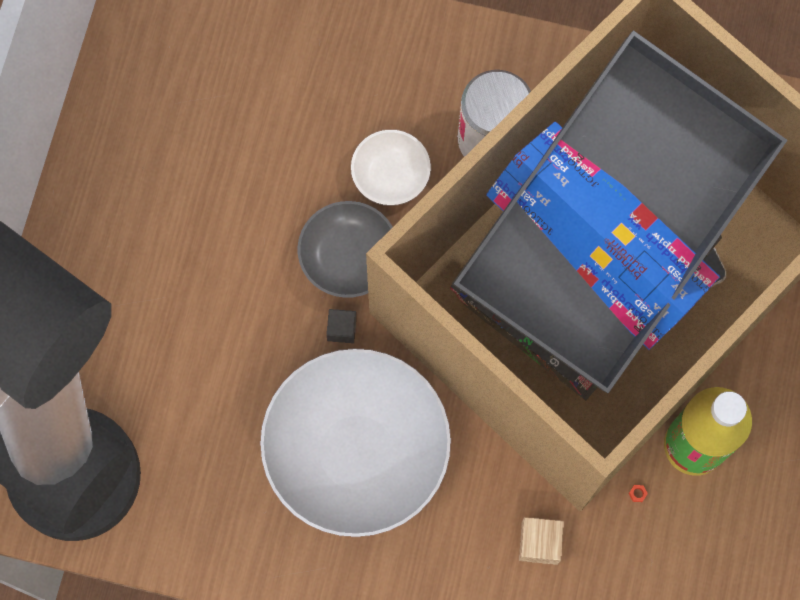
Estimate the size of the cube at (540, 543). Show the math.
Actual size ≈ 4.3 cm
Edges: (539, 562), (543, 519)
Size in pixels = √((543 - 539)² + (562 - 519)²) = 43 px
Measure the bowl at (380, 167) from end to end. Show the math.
Actual size ≈ 8.4 cm
Edges: (351, 167), (430, 167)
Size in pixels = 430 - 351 = 79 px
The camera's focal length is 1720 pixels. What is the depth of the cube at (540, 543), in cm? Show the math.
Distance from the camera = focal length · actual size / size in pixels = 1720 · 4.3 / 43 = 172.0 cm
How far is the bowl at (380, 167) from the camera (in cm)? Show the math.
Distance from the camera = focal length · actual size / size in pixels = 1720 · 8.4 / 79 = 182.9 cm
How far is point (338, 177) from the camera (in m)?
1.844
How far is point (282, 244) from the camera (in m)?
1.824
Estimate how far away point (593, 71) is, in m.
1.729
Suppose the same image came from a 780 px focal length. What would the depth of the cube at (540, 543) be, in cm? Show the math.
Distance from the camera = focal length · actual size / size in pixels = 780 · 4.3 / 43 = 78.0 cm
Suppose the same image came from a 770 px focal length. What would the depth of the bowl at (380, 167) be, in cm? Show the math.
Distance from the camera = focal length · actual size / size in pixels = 770 · 8.4 / 79 = 81.9 cm
